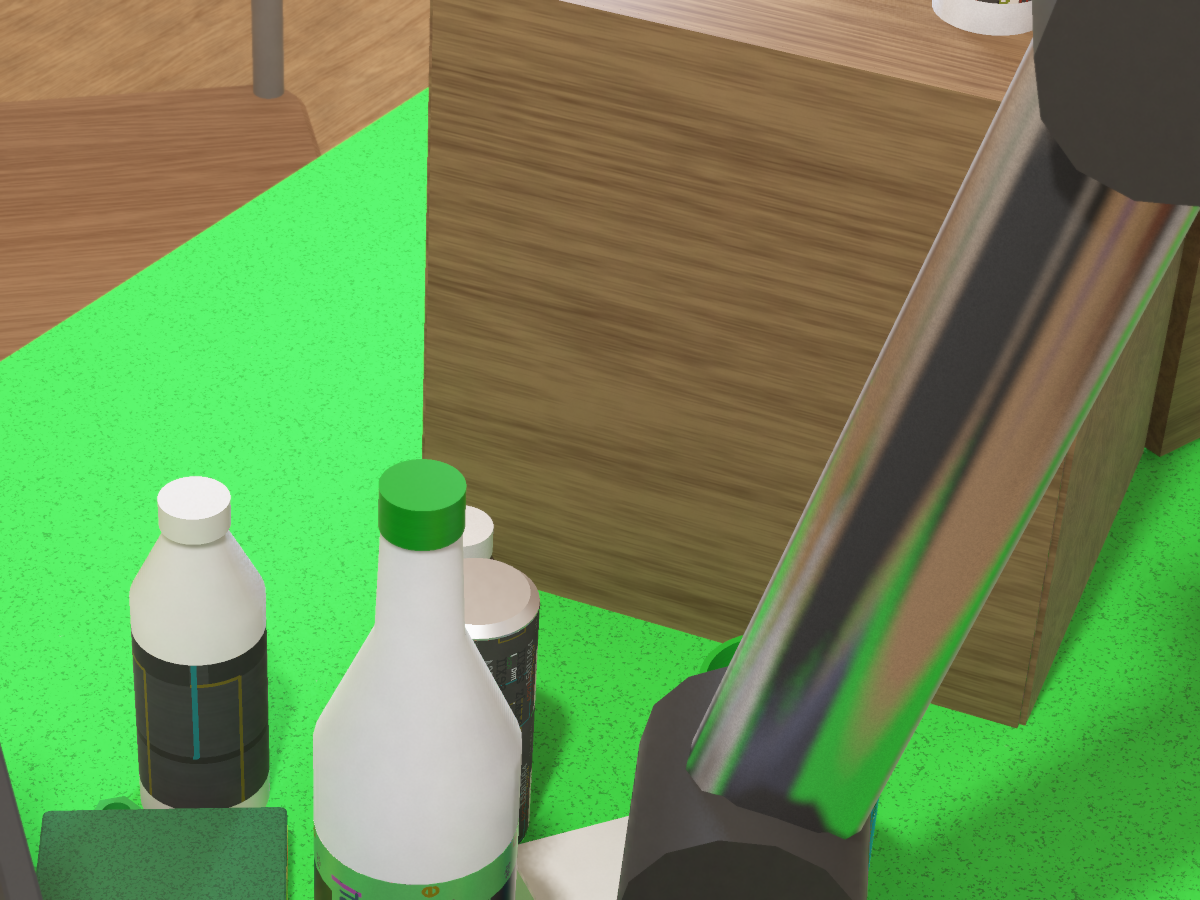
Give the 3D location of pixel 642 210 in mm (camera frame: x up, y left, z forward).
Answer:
(106, -19, 1292)

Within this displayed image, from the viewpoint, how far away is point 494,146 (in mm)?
1304

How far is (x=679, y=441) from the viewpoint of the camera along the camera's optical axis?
4.441 feet

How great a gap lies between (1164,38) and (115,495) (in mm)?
794

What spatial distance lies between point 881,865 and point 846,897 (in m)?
0.284

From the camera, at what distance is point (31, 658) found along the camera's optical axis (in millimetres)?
1375

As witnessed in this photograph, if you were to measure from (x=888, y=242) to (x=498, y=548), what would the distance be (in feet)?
0.931

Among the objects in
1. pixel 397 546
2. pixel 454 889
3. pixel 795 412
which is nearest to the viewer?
pixel 397 546

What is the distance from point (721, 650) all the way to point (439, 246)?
239 millimetres

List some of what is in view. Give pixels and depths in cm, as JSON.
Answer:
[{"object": "bottle", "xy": [417, 724], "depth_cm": 102.5}]

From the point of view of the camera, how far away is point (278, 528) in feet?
4.809

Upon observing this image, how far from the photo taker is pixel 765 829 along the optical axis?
3.302 feet

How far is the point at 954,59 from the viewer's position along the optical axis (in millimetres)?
1224

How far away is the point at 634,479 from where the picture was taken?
4.514 ft

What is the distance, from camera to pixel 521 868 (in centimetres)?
124.8

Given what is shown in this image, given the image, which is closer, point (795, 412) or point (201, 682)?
point (201, 682)

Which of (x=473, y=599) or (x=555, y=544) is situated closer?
(x=473, y=599)

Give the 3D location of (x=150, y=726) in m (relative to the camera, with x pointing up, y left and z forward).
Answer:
(-0.119, 0.193, 1.255)
